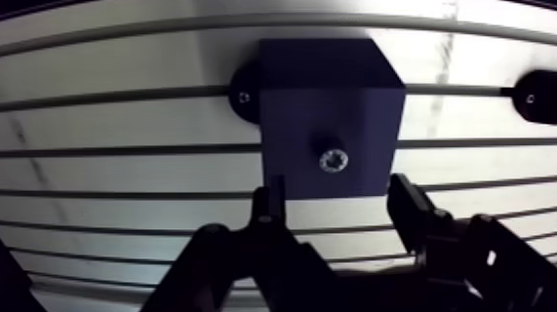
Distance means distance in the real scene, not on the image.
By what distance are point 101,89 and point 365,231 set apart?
0.27m

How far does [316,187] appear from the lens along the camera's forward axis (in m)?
0.22

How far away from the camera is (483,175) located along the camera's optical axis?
0.31 metres

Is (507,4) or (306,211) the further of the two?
(306,211)

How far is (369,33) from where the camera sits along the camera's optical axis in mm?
230

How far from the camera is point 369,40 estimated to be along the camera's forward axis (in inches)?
9.04

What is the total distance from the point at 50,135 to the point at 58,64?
0.07 metres

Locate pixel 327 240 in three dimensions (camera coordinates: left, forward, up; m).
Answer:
(-0.048, 0.358, -0.082)

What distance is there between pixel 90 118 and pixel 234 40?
5.15 inches

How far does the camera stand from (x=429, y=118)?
0.27m

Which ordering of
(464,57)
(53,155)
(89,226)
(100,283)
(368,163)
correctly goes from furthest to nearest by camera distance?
(100,283) > (89,226) > (53,155) > (464,57) > (368,163)

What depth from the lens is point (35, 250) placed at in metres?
0.37

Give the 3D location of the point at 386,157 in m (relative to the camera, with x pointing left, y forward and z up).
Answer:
(-0.061, 0.204, -0.001)

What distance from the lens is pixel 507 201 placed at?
335 millimetres

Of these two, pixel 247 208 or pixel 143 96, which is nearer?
pixel 143 96

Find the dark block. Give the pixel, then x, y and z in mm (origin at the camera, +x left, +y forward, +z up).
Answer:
(329, 80), at (-26, 185, 38)

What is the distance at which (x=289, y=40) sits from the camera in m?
0.23

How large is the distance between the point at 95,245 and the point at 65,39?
0.23 metres

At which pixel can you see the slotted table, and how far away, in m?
(104,80), 0.244 m
